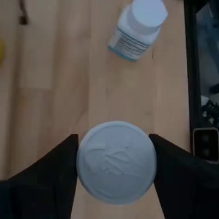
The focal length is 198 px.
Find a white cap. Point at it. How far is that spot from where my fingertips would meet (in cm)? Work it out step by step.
Where the fingertips would meet: pixel (115, 145), depth ≈ 11.0 cm
White cap: pixel (116, 161), depth ≈ 8.9 cm
Ahead = object depth - fingertip depth = 8.9 - 11.0 = -2.1 cm
Right of the fingertips ≈ -0.2 cm
Down from the fingertips ≈ 0.4 cm
Total distance = √(ahead² + right² + down²) = √((-2.1)² + (-0.2)² + 0.4²) = 2.1 cm
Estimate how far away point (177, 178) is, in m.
0.074
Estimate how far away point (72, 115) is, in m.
0.258
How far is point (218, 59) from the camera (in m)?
1.122
